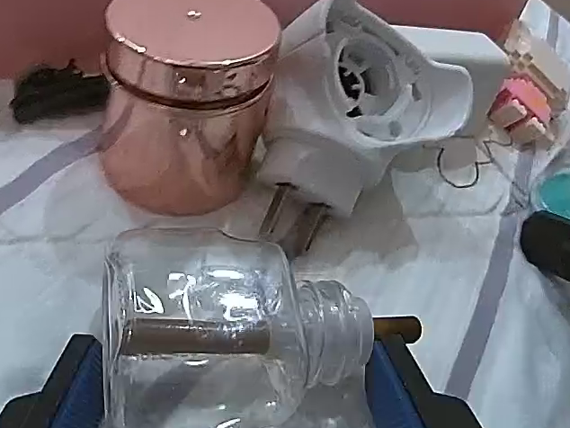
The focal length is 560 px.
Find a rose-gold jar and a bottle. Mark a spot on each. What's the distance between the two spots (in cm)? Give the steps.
Rose-gold jar: at (191, 52), depth ≈ 12.4 cm
Bottle: at (217, 344), depth ≈ 11.1 cm
Gap in the image plane ≈ 6.4 cm
Depth gap = 12.4 − 11.1 = 1.3 cm
Straight-line distance = √(gap in the image plane² + depth gap²) = √(6.4² + 1.3²) = 6.5 cm
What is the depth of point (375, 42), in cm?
15.7
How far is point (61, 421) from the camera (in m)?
0.084
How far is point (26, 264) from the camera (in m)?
0.130
